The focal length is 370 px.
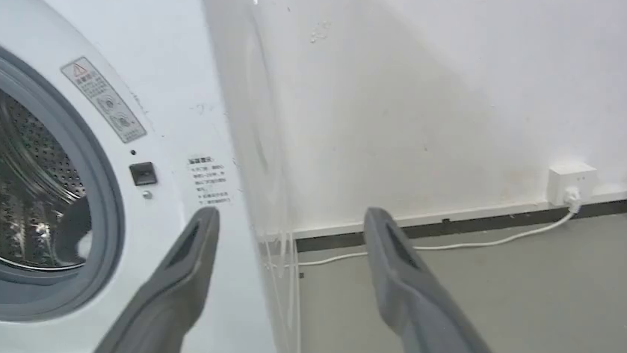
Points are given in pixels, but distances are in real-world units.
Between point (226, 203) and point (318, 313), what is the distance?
54.5cm

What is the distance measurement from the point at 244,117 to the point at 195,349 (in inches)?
10.71

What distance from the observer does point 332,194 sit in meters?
0.935

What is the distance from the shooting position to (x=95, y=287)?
1.274 feet

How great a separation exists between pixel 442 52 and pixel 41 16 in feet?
2.430

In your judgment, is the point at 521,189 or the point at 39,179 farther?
the point at 521,189

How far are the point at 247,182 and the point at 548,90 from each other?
80.2 cm

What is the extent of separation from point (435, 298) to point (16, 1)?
366mm

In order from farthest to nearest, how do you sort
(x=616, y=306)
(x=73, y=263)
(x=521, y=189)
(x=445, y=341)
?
1. (x=521, y=189)
2. (x=616, y=306)
3. (x=73, y=263)
4. (x=445, y=341)

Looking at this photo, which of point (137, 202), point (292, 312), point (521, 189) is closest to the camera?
point (137, 202)

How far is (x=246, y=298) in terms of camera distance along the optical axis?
37.5 cm

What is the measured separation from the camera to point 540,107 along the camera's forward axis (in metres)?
0.871

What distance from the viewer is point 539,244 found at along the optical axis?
2.998ft

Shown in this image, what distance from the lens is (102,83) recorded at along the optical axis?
303mm

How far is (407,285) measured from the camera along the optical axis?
85 mm

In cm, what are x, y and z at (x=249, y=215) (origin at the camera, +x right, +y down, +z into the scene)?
(-6.1, 3.7, 33.9)

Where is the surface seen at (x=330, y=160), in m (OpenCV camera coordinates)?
(0.040, -0.039, 0.900)

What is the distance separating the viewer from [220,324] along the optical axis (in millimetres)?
388

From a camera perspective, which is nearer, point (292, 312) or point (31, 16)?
point (31, 16)

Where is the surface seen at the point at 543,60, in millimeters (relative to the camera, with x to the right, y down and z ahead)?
(492, -247, 832)

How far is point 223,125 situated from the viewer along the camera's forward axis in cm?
30.3

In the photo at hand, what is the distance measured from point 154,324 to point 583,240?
3.552 feet

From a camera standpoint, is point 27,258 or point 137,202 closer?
point 137,202
